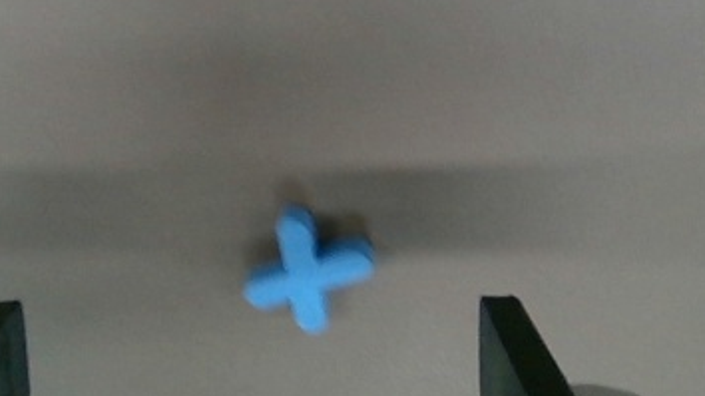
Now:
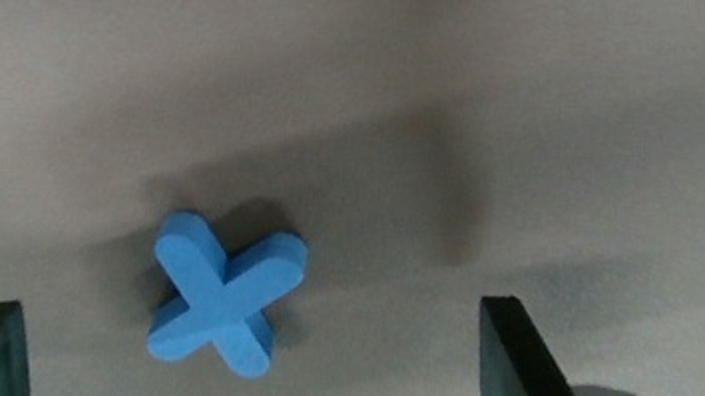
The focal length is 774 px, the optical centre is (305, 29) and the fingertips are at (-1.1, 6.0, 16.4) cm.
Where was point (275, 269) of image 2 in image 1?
[353, 260]
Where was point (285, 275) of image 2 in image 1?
[359, 266]
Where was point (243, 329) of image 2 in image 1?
[316, 296]
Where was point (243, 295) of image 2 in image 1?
[325, 272]
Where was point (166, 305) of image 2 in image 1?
[265, 262]
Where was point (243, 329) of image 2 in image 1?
[316, 296]
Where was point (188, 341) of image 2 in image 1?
[274, 294]
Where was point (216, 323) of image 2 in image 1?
[299, 286]
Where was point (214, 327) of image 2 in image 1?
[296, 289]
